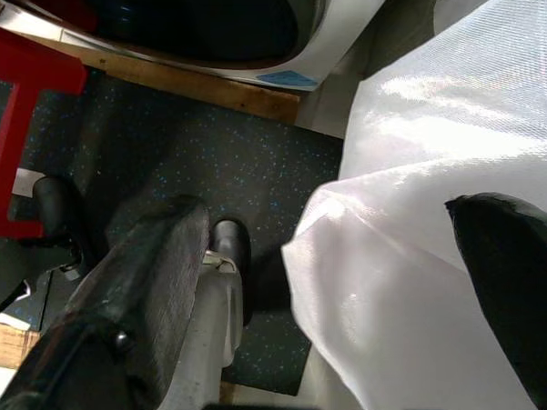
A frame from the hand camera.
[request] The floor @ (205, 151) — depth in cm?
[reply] 62.7
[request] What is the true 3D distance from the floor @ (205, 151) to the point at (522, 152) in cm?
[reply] 53.8
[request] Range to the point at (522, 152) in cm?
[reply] 13.6
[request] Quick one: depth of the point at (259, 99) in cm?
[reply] 68.5
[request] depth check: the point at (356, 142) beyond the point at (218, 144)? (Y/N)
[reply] N
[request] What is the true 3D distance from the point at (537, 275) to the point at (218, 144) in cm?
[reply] 58.3
